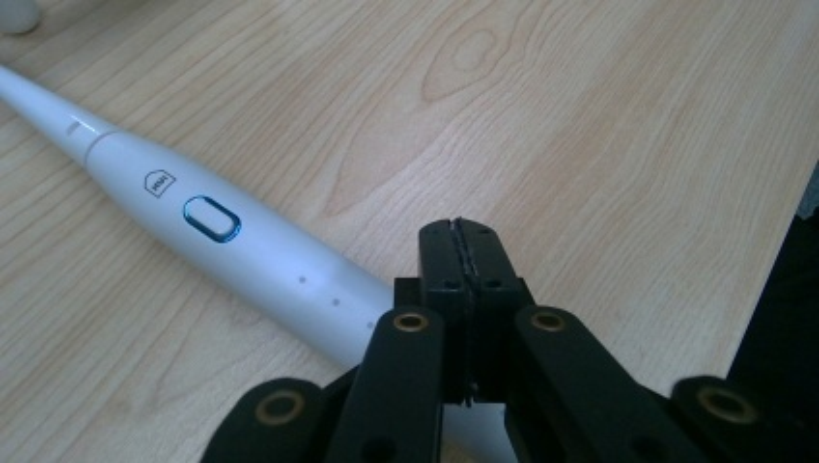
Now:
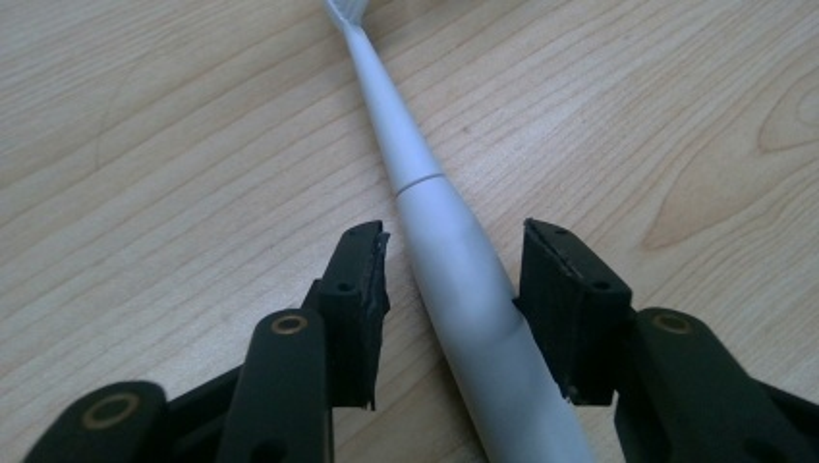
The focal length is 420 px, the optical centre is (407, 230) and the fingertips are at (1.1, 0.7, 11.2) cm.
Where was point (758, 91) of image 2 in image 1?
[416, 52]
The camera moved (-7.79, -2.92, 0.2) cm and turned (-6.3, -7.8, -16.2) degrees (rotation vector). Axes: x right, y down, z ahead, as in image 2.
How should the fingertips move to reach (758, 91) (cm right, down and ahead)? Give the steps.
Match in image 1: (416, 52)
Lens distortion: small
With the camera's turn undone = (416, 52) rotated by (6.3, 7.8, 16.2) degrees = (535, 10)
Disparity in x = 535 - 758 = -223 px
Pixels from centre = 535 - 407 = 128 px
Depth = (focal length * move right - pixels from centre * move ahead) / disparity = (420 * (-7.79) - 128 * 0.2) / (-223) = (-3271.8 - 25.6) / (-223) = -3297.4 / (-223) = 14.8 cm
Right of the camera ~ 12.5 cm
Down from the camera ~ -5.0 cm
From the fingertips = (right, down, depth) - fingertips = (12.5, -5.0, 14.8) - (1.1, 0.7, 11.2) = (11.4, -5.7, 3.6) cm
Between the fingers? no
